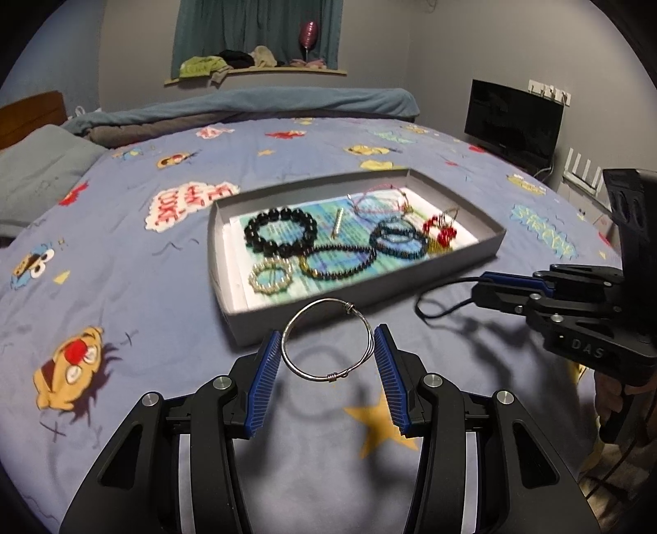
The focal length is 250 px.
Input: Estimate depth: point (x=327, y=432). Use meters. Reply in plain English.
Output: That's 0.123 m.
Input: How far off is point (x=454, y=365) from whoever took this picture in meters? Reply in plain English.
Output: Around 0.155 m.
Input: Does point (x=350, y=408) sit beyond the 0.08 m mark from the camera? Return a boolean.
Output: true
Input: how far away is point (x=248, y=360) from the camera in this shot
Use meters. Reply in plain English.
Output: Somewhere near 0.093 m.
